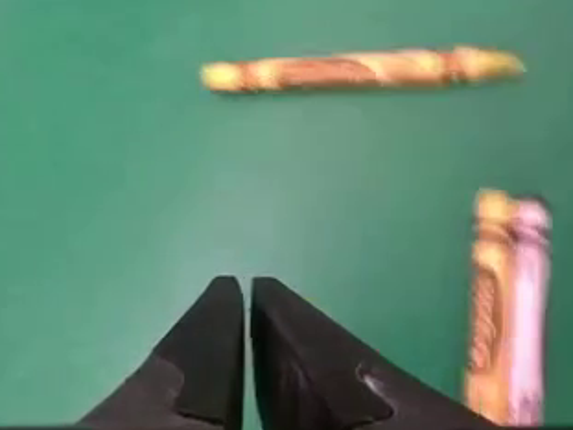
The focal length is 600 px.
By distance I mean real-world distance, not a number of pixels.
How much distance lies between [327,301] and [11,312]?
0.109 meters

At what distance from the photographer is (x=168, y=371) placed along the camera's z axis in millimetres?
68

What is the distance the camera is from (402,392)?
0.068m

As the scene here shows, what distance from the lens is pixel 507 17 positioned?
205 mm

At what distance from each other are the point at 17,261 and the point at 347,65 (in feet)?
0.439

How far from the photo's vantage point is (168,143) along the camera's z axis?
0.207 metres

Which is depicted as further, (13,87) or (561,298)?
(13,87)

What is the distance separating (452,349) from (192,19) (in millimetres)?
142

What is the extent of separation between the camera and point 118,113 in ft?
0.696

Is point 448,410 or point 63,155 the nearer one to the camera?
point 448,410

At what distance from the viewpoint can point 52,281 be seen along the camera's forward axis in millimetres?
200

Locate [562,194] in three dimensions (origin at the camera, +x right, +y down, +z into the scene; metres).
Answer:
(0.079, -0.006, 0.189)

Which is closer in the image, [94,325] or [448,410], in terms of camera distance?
[448,410]

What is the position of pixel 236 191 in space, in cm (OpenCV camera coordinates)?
(-1.7, -0.8, 20.0)

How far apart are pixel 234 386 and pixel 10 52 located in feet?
0.673

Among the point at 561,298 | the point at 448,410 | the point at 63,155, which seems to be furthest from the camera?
the point at 63,155

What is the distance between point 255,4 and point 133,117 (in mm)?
60

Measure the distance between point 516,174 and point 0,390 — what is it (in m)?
0.181

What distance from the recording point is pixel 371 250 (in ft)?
0.627

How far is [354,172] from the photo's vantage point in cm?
19.8

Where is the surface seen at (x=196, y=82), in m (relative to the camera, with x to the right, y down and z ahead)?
(-0.033, -0.048, 0.211)

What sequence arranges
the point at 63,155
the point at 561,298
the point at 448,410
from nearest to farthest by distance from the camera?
the point at 448,410, the point at 561,298, the point at 63,155

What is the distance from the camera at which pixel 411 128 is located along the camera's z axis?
0.654 feet
